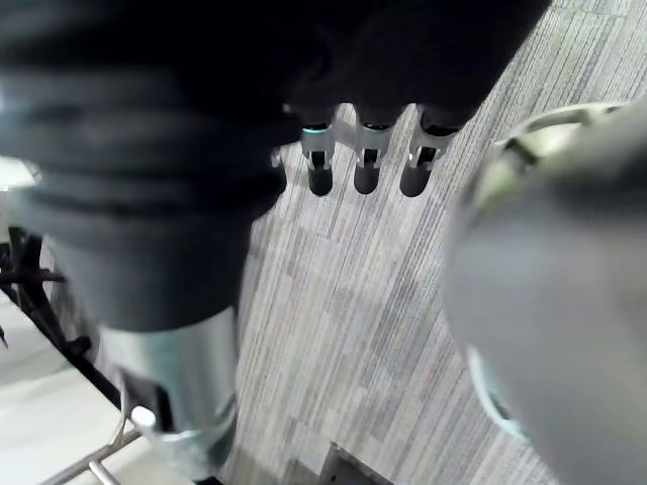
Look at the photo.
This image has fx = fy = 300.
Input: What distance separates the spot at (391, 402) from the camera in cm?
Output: 67.0
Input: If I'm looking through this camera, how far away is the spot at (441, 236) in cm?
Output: 57.5
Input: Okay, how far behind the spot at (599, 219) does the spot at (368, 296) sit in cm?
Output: 56.3
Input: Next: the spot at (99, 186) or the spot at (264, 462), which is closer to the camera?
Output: spot at (99, 186)
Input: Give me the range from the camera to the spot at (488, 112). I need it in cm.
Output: 51.0
